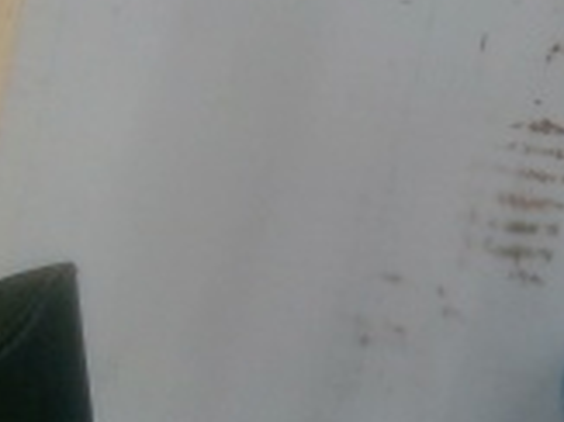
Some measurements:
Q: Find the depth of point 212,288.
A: Roughly 14.2 inches.
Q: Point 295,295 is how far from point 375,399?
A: Roughly 2.4 inches.
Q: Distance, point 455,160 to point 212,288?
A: Roughly 5.0 inches.
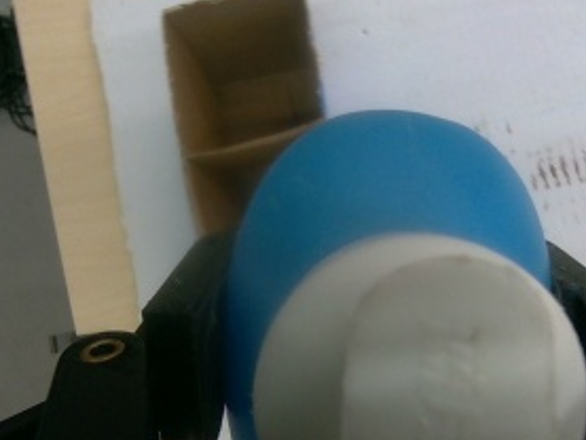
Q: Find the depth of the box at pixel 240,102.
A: Roughly 18.5 inches.
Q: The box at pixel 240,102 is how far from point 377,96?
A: Roughly 5.5 inches.
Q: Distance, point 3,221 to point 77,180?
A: Roughly 34.7 inches.
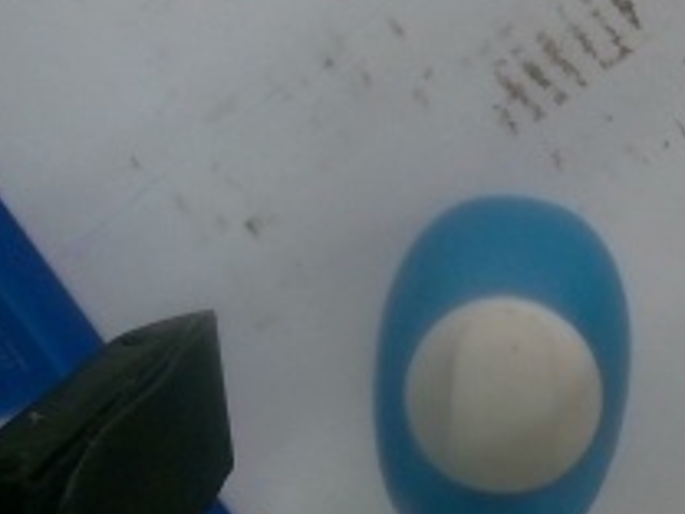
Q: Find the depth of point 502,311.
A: Roughly 4.7 inches.
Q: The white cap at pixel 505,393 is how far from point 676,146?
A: Roughly 8.1 inches.
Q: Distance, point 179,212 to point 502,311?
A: Roughly 9.0 inches.
